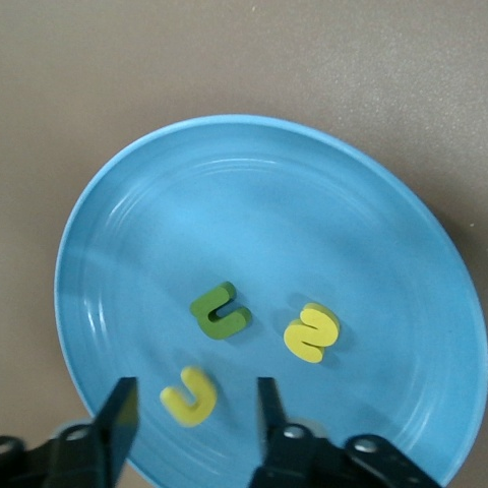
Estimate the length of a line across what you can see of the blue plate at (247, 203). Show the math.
Actual size ≈ 18.9 cm
Edge pixels: (55, 303), (477, 298)
Size in the image = √((477 − 55)² + (303 − 298)²) = 422 px
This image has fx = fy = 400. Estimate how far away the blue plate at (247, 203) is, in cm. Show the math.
Distance from the camera = focal length × actual size / size in the image = 400 × 18.9 / 422 = 17.9 cm
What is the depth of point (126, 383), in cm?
15.2
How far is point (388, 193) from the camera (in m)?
0.140
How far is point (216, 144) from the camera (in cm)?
16.5
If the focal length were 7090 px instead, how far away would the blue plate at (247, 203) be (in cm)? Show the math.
Distance from the camera = focal length × actual size / size in the image = 7090 × 18.9 / 422 = 317.5 cm
